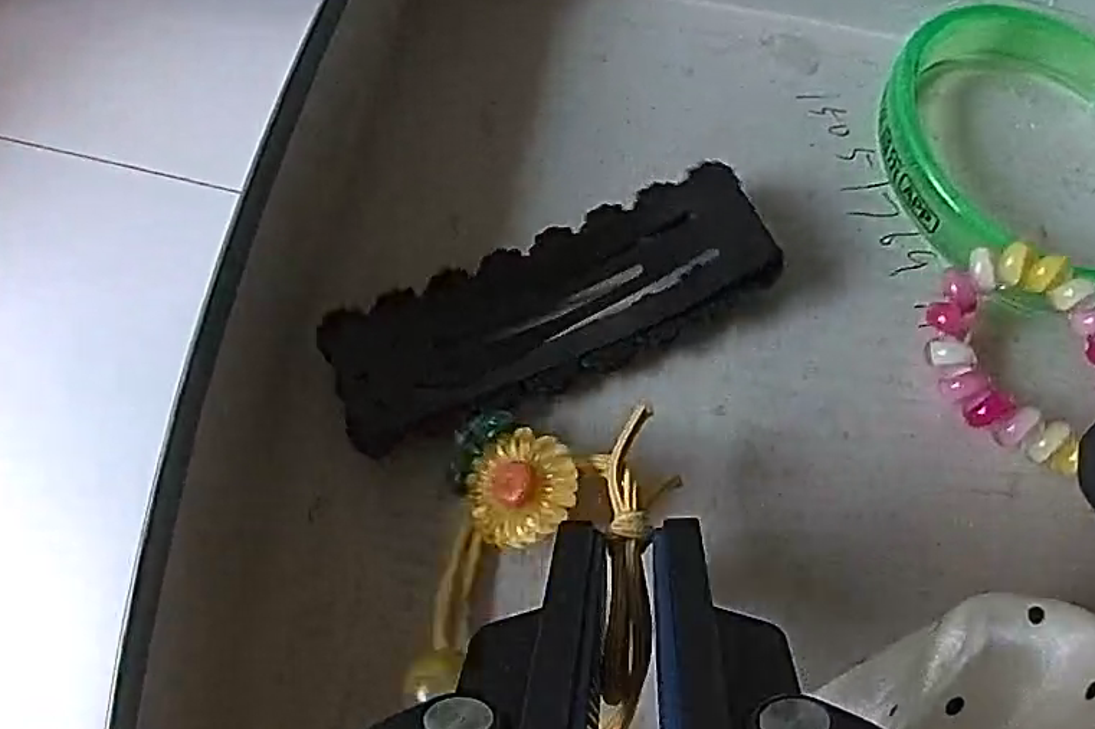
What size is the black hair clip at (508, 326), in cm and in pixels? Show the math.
Real size ≈ 7.8 cm
Opposite edges: (340, 394), (763, 225)
Size in the image = sqrt((763 - 340)^2 + (394 - 225)^2) = 456 px
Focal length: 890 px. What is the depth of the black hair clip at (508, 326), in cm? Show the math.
Distance from the camera = focal length * real size / size in the image = 890 * 7.8 / 456 = 15.2 cm
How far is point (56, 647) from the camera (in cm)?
63.0
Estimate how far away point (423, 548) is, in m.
0.135
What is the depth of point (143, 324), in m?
0.760
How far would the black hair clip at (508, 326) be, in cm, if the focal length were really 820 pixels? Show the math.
Distance from the camera = focal length * real size / size in the image = 820 * 7.8 / 456 = 14.0 cm
